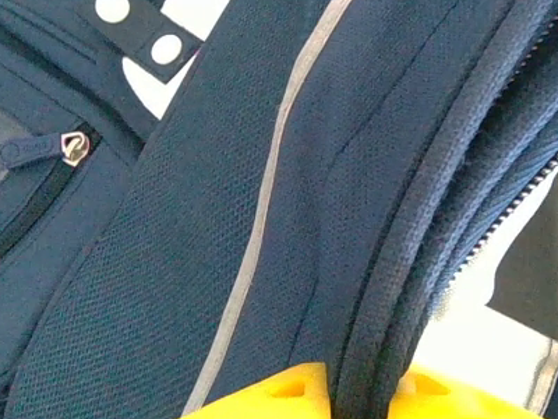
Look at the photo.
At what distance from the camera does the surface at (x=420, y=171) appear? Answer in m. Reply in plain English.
Measured from the camera, the surface at (x=420, y=171) is 0.072 m away.
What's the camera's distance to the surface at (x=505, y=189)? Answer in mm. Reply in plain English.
In camera coordinates, the surface at (x=505, y=189) has a depth of 76 mm.
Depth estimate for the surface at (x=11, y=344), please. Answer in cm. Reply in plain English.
In this image, the depth of the surface at (x=11, y=344) is roughly 24.5 cm.
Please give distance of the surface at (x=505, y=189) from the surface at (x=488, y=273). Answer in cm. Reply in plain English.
distance from the surface at (x=505, y=189) to the surface at (x=488, y=273) is roughly 10.0 cm
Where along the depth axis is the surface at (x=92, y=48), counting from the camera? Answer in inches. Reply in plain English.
The distance from the camera to the surface at (x=92, y=48) is 10.2 in.
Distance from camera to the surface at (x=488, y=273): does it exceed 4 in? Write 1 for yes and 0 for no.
1
